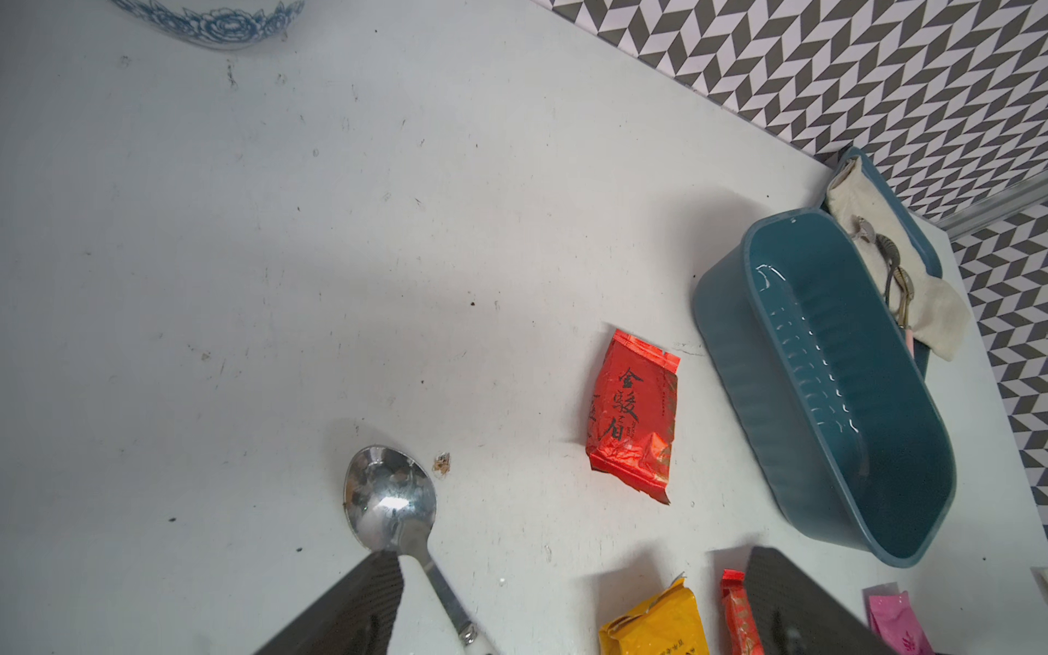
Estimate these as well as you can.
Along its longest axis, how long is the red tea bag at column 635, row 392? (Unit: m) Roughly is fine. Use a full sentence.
The object referred to as the red tea bag at column 635, row 392 is roughly 0.09 metres long.

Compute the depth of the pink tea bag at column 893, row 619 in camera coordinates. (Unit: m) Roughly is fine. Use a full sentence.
The distance from the camera to the pink tea bag at column 893, row 619 is 0.30 metres.

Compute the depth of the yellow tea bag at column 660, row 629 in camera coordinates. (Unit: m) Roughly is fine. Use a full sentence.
Looking through the camera, the yellow tea bag at column 660, row 629 is about 0.19 metres away.

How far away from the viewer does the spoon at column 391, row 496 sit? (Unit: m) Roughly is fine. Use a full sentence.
The z-distance from the camera to the spoon at column 391, row 496 is 0.16 metres.

